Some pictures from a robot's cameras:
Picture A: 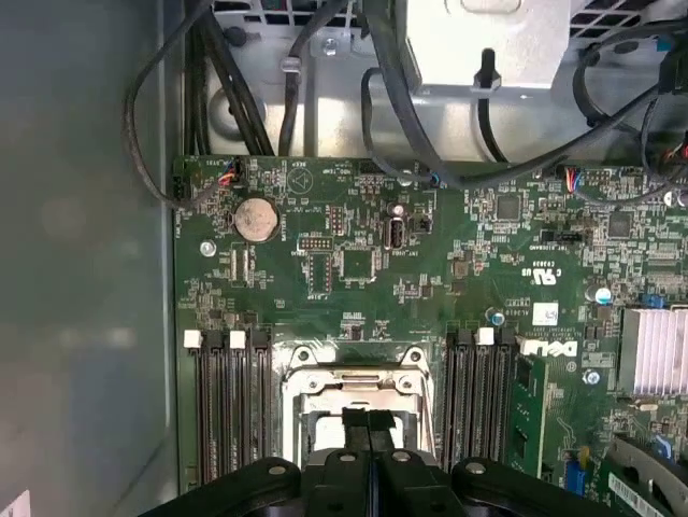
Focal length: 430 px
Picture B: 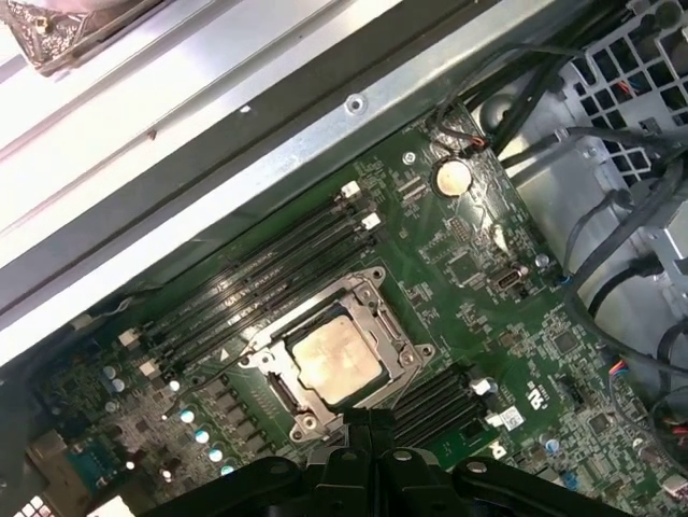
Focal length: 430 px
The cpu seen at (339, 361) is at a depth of 0.25 m.
